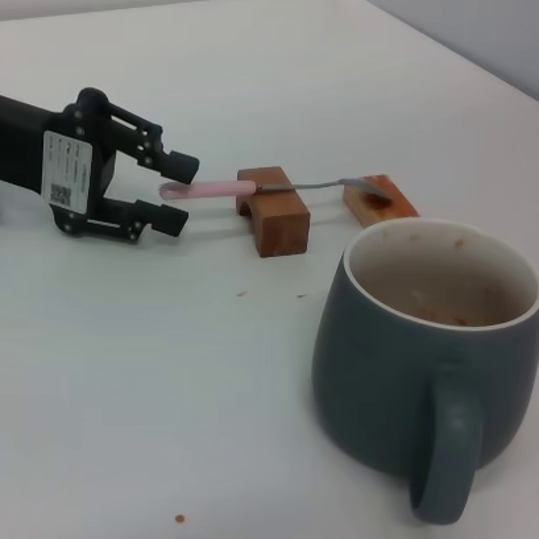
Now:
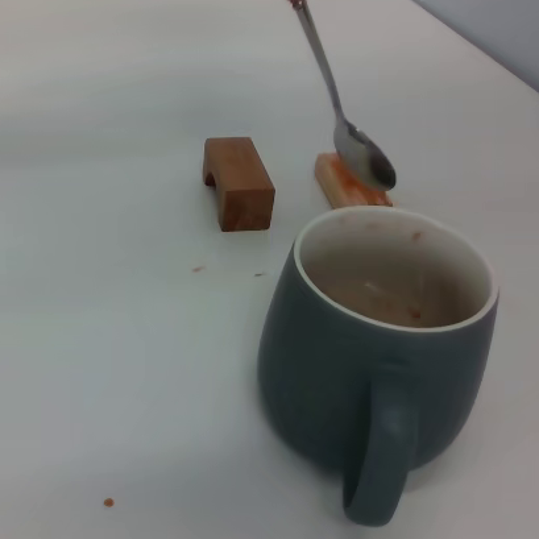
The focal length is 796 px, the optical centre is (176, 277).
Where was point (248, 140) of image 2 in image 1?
[278, 169]
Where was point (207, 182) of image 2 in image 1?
[242, 212]
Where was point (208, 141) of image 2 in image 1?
[240, 173]
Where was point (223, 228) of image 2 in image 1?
[262, 254]
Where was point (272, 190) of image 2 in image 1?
[306, 214]
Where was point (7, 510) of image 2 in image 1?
[84, 531]
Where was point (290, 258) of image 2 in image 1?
[340, 273]
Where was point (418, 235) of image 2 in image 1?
[460, 242]
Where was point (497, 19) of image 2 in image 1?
[505, 42]
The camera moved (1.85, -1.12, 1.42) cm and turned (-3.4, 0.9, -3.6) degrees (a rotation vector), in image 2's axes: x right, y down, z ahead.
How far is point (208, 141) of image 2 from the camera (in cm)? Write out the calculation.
In image 1: (240, 173)
Lens distortion: small
Without the rotation = (240, 173) rotated by (3.4, -0.9, 3.6) degrees = (236, 129)
Shift in x = 236 − 208 = 28 px
Pixels from centre = 236 − 176 = 60 px
Depth = (focal length × move right − pixels from centre × move ahead) / shift = (796 × 1.85 − 60 × 1.42) / 28 = (1472.6 − 85.2) / 28 = 1387.4 / 28 = 49.6 cm
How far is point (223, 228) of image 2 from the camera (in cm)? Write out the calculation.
In image 1: (262, 254)
Lens distortion: small
Without the rotation = (262, 254) rotated by (3.4, -0.9, 3.6) degrees = (252, 212)
Shift in x = 252 − 223 = 29 px
Pixels from centre = 252 − 176 = 76 px
Depth = (focal length × move right − pixels from centre × move ahead) / shift = (796 × 1.85 − 76 × 1.42) / 29 = (1472.6 − 107.92) / 29 = 1364.68 / 29 = 47.1 cm
